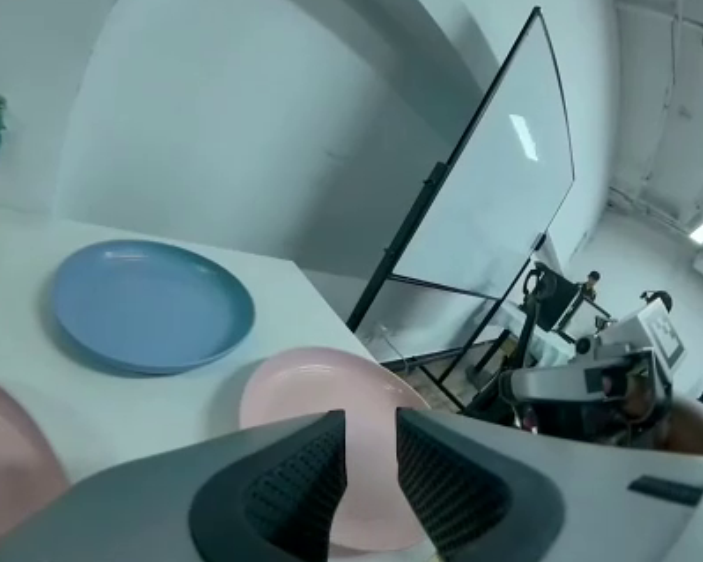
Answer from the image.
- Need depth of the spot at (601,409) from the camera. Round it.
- 0.16 m
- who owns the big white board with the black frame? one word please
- unknown
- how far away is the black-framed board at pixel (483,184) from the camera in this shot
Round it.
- 0.74 m
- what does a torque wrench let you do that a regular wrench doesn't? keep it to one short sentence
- it lets you tighten a bolt to a specific torque.
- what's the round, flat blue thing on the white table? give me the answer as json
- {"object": "plate"}
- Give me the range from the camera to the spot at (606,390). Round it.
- 0.15 m
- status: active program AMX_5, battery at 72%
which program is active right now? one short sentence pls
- the active program is AMX_5.
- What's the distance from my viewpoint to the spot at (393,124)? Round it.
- 0.80 m
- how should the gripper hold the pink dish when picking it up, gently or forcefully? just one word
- gently
